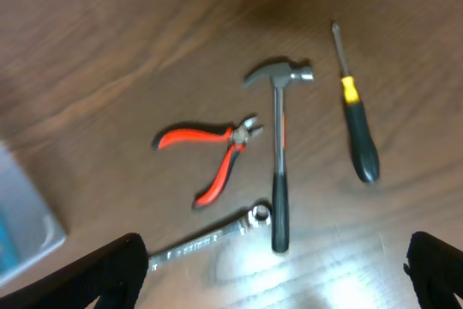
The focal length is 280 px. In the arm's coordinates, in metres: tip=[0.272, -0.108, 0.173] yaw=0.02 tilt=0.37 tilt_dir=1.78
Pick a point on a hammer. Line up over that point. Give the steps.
Hammer: at (283, 71)
Where the gripper would land: (285, 177)
Error right in the image ~ -0.002 m
Error up in the image ~ 0.098 m
Image right, in the arm's axes = (cos(yaw), sin(yaw)) = (cos(0.02), sin(0.02)) = (1.000, 0.020)
Image up, in the arm's axes = (-sin(yaw), cos(yaw)) = (-0.020, 1.000)
Move = error right * image right + error up * image up = -0.002 * (1.000, 0.020) + 0.098 * (-0.020, 1.000) = (-0.004, 0.098) m
Goal = tip + move = (0.272, -0.108) + (-0.004, 0.098) = (0.268, -0.010) m
Length of the move = sqrt((-0.004)**2 + 0.098**2) = 0.098 m
Lined up to begin with (within 0.02 m)? 0.098 >= 0.02, so no
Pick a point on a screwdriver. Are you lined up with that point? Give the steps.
Screwdriver: at (363, 146)
Where the gripper would land: (285, 177)
Error right in the image ~ 0.071 m
Error up in the image ~ 0.032 m
Image right, in the arm's axes = (cos(yaw), sin(yaw)) = (cos(0.02), sin(0.02)) = (1.000, 0.020)
Image up, in the arm's axes = (-sin(yaw), cos(yaw)) = (-0.020, 1.000)
Move = error right * image right + error up * image up = 0.071 * (1.000, 0.020) + 0.032 * (-0.020, 1.000) = (0.070, 0.033) m
Goal = tip + move = (0.272, -0.108) + (0.070, 0.033) = (0.342, -0.075) m
Length of the move = sqrt(0.070**2 + 0.033**2) = 0.077 m
Lined up (within 0.02 m)? 0.077 >= 0.02, so no
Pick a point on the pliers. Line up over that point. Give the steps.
Pliers: at (185, 131)
Where the gripper would land: (285, 177)
Error right in the image ~ -0.096 m
Error up in the image ~ 0.043 m
Image right, in the arm's axes = (cos(yaw), sin(yaw)) = (cos(0.02), sin(0.02)) = (1.000, 0.020)
Image up, in the arm's axes = (-sin(yaw), cos(yaw)) = (-0.020, 1.000)
Move = error right * image right + error up * image up = -0.096 * (1.000, 0.020) + 0.043 * (-0.020, 1.000) = (-0.097, 0.041) m
Goal = tip + move = (0.272, -0.108) + (-0.097, 0.041) = (0.175, -0.067) m
Length of the move = sqrt((-0.097)**2 + 0.041**2) = 0.105 m
Lined up to begin with (within 0.02 m)? 0.105 >= 0.02, so no
